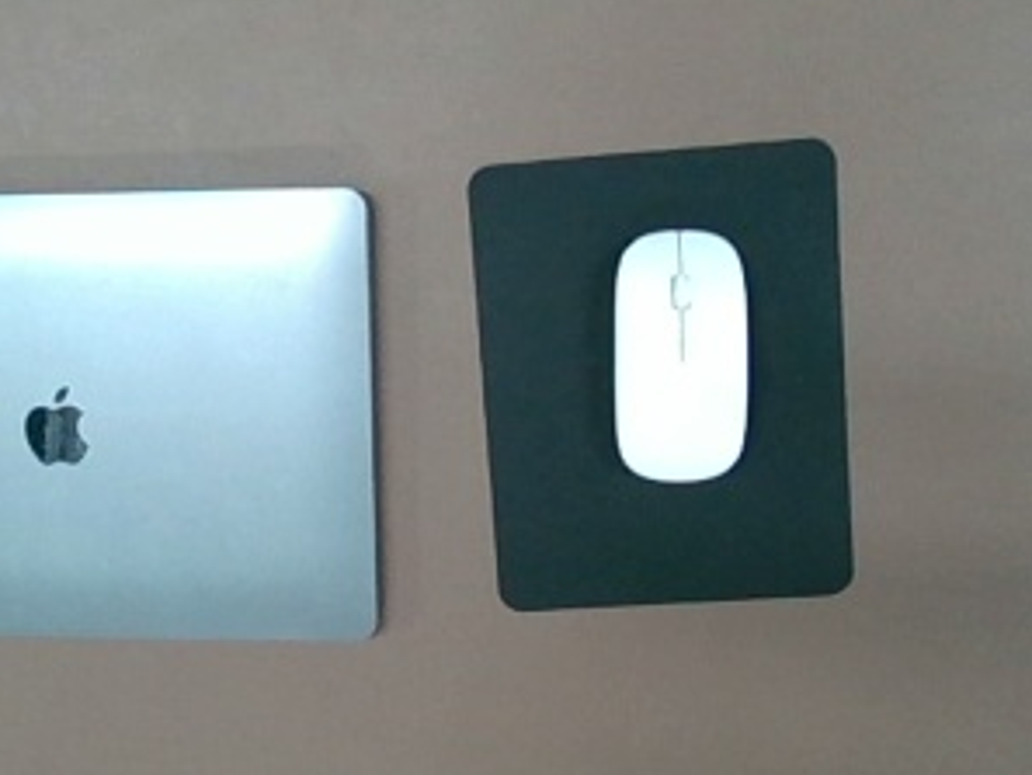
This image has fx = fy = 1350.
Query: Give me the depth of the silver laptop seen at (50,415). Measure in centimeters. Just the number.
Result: 63.9
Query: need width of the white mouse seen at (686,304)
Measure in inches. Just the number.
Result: 2.2
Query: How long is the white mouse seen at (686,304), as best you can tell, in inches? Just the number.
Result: 4.4
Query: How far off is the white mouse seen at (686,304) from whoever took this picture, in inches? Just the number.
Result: 23.4
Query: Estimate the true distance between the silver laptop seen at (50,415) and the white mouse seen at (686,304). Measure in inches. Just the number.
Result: 11.9
